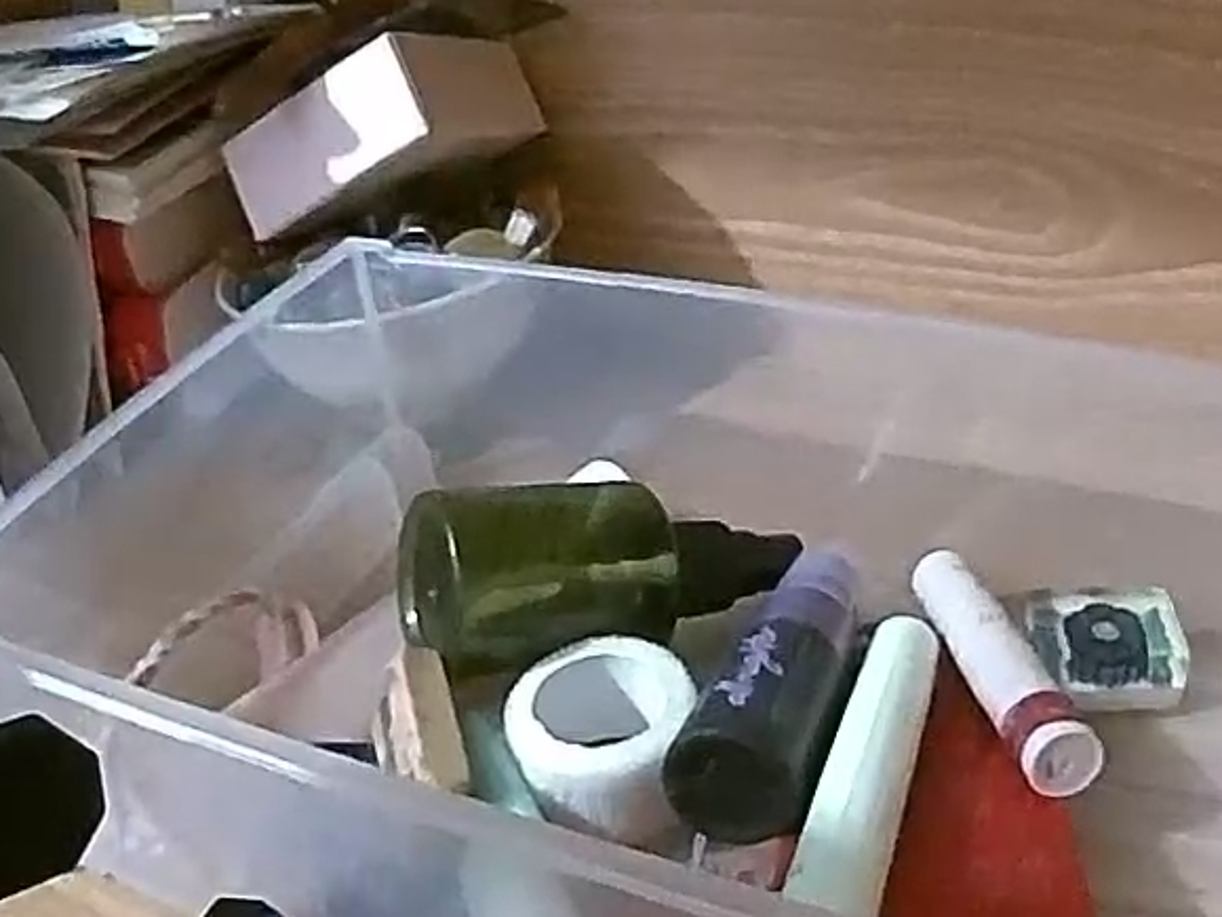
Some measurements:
Question: If the fingers spread to 4.4 cm, is the dark green bottle too wide for them? (yes/no)
Answer: No

Question: Vertically in the image, from the dark green bottle to the white tape roll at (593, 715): up or down?
Answer: Down

